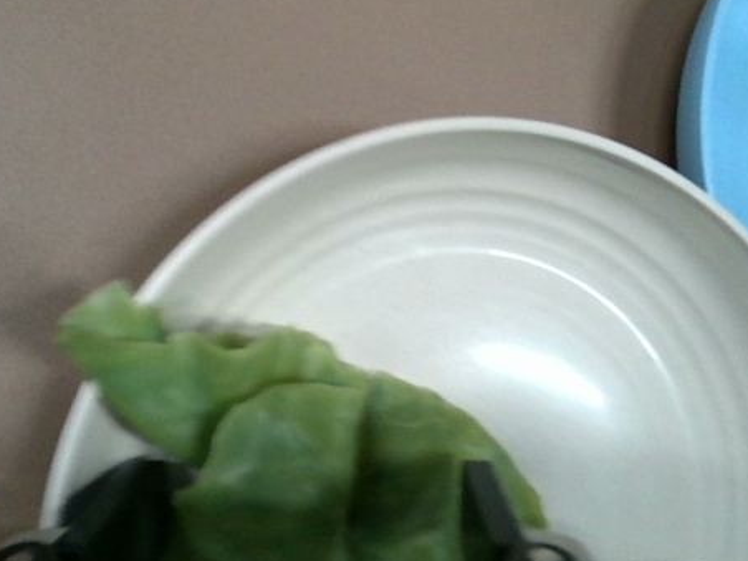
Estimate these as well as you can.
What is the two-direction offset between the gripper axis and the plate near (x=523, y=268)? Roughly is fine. Right 6 cm / up 6 cm.
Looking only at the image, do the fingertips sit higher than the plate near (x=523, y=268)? No.
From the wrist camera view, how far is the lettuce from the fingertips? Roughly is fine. 3 cm.
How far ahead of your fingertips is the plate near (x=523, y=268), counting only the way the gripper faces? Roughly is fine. 2 cm.
